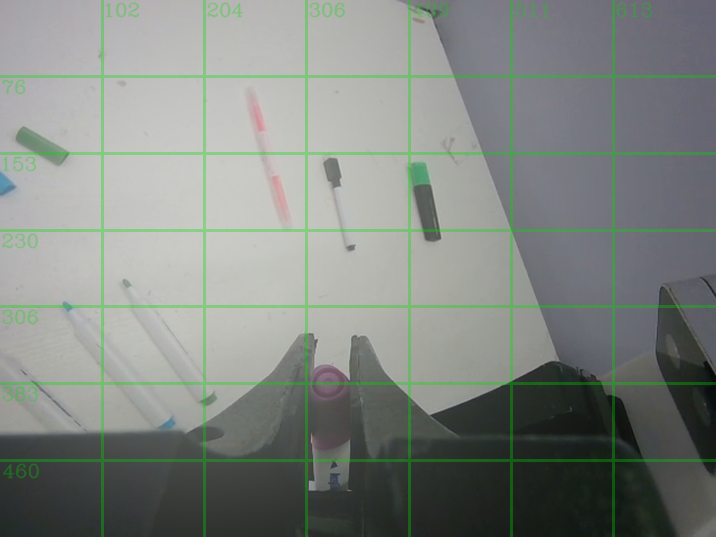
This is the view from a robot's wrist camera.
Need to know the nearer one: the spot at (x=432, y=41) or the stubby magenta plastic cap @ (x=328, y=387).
the stubby magenta plastic cap @ (x=328, y=387)
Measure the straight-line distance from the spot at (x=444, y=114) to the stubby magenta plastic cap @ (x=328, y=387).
63.4cm
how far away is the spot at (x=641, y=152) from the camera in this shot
60.2cm
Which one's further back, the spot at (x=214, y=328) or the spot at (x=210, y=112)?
the spot at (x=210, y=112)
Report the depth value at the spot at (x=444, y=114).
67.4cm
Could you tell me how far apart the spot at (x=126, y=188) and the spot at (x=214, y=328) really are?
13.0cm
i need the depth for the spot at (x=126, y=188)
34.2cm
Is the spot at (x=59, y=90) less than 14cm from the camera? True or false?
false
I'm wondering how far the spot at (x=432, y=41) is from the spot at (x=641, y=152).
36.6cm
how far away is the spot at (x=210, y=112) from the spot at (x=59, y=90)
11.9cm
